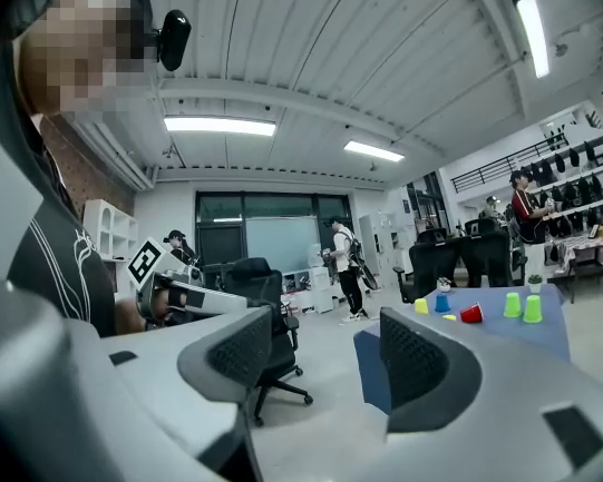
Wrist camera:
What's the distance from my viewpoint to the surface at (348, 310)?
2925 mm, roughly.
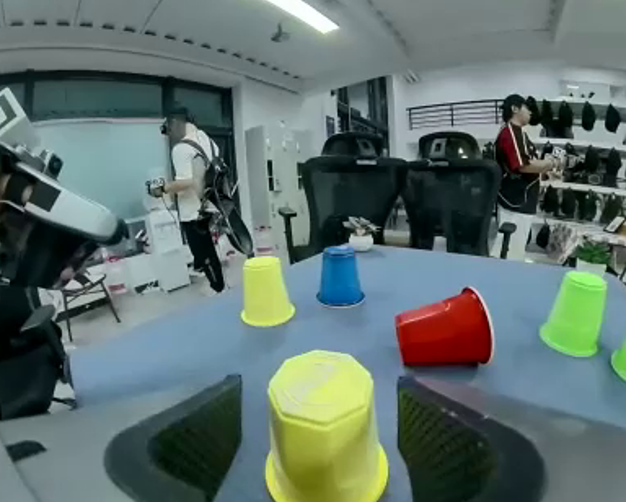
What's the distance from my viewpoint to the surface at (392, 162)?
1059 mm, roughly.
